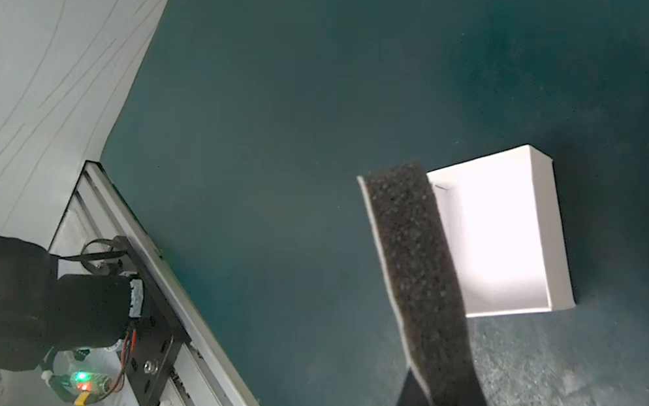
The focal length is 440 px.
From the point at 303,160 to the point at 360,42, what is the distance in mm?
102

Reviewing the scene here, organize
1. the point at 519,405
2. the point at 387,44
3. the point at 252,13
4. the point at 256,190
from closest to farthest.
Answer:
the point at 519,405
the point at 387,44
the point at 256,190
the point at 252,13

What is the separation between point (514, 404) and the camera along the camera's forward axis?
0.713 feet

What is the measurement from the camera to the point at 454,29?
0.281 meters

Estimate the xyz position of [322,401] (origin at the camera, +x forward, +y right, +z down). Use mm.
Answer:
(315, 4, 117)

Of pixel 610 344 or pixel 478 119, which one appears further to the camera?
pixel 478 119

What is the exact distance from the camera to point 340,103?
0.355 m

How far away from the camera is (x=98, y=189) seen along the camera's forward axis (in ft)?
2.268

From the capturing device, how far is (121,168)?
64.9 cm

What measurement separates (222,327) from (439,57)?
275mm

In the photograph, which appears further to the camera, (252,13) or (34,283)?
(252,13)

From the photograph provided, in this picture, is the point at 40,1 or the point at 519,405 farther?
the point at 40,1

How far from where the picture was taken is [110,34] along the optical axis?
26.59 inches

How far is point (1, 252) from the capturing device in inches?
16.37

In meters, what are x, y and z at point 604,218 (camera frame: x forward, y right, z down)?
(0.194, 0.136, 0.008)

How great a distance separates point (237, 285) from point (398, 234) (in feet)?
1.091

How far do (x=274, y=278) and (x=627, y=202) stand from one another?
0.265 meters

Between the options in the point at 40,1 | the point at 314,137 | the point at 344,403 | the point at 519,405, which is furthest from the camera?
the point at 40,1

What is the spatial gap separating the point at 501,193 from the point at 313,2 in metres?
0.276

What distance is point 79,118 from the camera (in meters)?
0.715

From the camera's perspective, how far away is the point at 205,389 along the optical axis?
41.1 cm

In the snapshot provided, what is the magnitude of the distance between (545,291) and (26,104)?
0.701 m

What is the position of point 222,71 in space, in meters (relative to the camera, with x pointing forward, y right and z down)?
(0.512, -0.108, -0.138)
